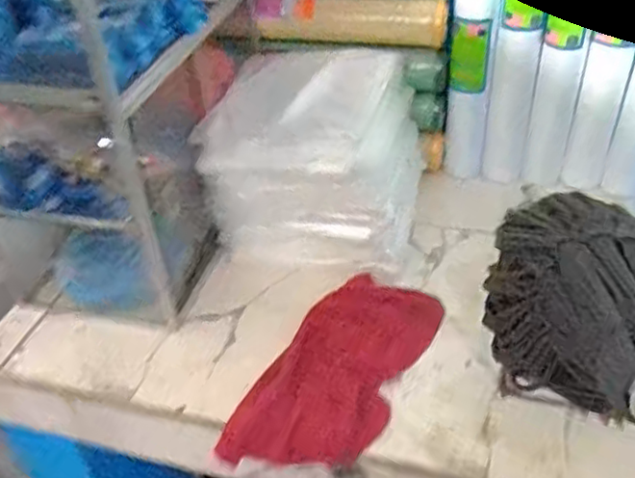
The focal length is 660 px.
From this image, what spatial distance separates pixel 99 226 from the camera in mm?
800

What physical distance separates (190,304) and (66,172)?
0.23 metres

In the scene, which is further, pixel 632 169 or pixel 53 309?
pixel 632 169

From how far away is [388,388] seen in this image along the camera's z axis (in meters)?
0.74

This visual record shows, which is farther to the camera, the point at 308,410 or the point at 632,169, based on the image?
the point at 632,169

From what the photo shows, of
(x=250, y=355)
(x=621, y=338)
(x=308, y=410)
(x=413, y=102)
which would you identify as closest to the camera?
(x=621, y=338)

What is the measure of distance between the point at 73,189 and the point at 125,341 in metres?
0.20

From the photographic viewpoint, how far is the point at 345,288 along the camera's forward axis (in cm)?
84.8

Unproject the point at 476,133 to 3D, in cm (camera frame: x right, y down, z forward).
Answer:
(24.2, -16.0, 100.3)

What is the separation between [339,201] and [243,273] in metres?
0.18

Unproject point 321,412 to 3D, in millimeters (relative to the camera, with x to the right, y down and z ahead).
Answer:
(5, 188, 715)

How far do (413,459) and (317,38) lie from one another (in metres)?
0.62

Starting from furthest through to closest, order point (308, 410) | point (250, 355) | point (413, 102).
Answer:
1. point (413, 102)
2. point (250, 355)
3. point (308, 410)

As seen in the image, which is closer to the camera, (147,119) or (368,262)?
(147,119)

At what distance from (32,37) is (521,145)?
690 mm

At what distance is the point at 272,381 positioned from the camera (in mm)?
739

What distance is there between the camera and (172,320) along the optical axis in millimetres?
822

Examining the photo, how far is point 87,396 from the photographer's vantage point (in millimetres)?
791

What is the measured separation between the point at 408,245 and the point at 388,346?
188mm

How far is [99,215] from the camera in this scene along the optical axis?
2.586 ft

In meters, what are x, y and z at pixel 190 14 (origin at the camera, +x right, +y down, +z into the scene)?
(-0.145, -0.254, 0.749)

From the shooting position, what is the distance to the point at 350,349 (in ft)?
2.52

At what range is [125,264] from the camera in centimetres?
81.6
